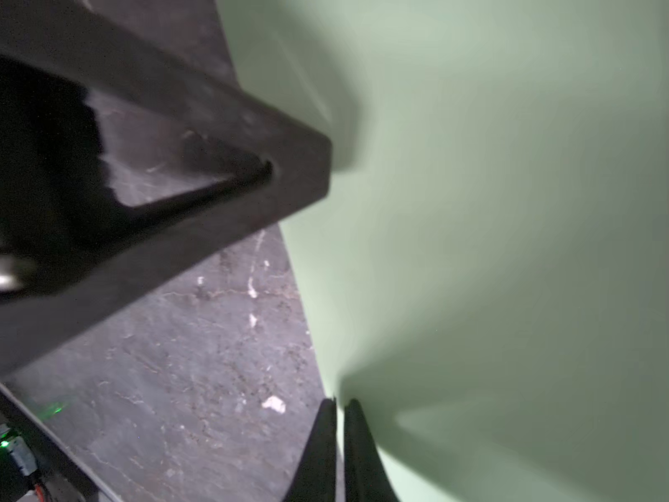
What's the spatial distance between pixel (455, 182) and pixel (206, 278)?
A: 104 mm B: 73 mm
A
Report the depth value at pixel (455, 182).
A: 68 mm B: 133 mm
A
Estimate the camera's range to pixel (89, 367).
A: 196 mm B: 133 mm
A
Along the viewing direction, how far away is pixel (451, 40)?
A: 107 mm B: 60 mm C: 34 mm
B
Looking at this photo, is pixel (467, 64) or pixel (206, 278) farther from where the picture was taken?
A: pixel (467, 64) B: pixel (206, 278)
B
